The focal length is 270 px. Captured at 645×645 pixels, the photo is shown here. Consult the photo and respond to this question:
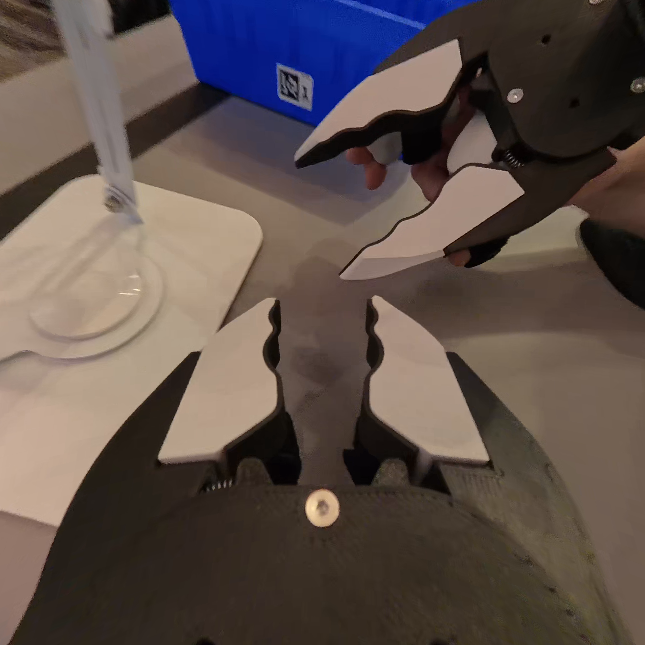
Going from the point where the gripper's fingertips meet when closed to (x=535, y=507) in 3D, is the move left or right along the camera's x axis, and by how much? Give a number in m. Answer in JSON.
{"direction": "right", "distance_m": 0.041}

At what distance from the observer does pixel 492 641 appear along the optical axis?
0.036 meters

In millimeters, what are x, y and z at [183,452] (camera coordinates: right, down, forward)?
(-32, 30, 62)

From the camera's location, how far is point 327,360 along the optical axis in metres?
0.187

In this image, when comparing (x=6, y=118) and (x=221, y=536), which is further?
(x=6, y=118)

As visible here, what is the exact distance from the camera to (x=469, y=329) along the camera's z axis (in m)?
0.211

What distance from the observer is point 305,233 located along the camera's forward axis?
237mm

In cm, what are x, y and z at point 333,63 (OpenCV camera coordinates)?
(1.0, -23.8, 24.9)

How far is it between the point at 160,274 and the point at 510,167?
21.8cm

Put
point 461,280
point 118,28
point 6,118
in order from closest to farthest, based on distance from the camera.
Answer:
1. point 461,280
2. point 6,118
3. point 118,28

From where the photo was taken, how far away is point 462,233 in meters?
0.129

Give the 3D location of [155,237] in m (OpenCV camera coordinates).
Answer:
(-0.131, -0.066, 0.212)

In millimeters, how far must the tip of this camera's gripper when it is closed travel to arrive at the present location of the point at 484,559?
114

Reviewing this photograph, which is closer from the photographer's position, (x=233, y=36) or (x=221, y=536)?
(x=221, y=536)

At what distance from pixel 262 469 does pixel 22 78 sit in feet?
1.578

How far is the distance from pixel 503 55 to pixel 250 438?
0.181 m

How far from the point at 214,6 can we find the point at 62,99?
18.2cm

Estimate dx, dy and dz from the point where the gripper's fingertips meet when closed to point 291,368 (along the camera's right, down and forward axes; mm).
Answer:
(-21, 41, 38)

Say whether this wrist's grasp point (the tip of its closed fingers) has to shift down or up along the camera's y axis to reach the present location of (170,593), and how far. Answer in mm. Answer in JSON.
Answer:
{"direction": "down", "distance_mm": 50}

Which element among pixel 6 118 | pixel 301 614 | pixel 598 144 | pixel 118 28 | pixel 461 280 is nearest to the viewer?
pixel 301 614

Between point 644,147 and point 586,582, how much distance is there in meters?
0.223

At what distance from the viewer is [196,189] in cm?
24.5

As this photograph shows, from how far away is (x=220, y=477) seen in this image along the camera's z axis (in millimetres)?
64

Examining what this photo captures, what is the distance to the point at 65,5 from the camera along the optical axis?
104mm

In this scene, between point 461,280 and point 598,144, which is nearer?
point 598,144

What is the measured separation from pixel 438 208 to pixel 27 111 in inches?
15.83

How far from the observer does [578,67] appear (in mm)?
110
